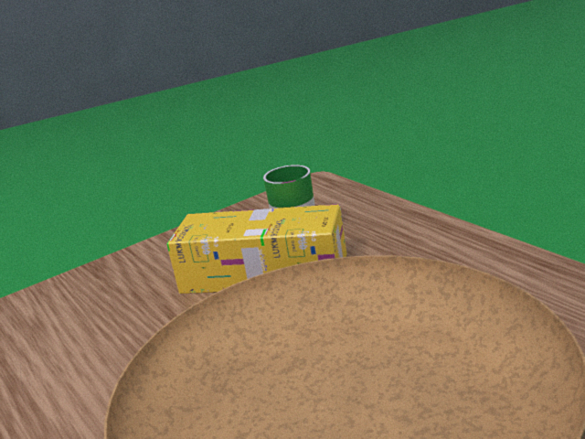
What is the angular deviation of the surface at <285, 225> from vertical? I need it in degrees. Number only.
90

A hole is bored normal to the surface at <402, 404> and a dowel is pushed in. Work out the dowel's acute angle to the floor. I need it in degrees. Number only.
90

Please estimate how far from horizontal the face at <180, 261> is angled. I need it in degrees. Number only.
90

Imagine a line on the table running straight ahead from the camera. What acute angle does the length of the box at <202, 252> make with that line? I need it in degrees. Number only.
76

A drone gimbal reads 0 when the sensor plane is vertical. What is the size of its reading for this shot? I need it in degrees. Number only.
24

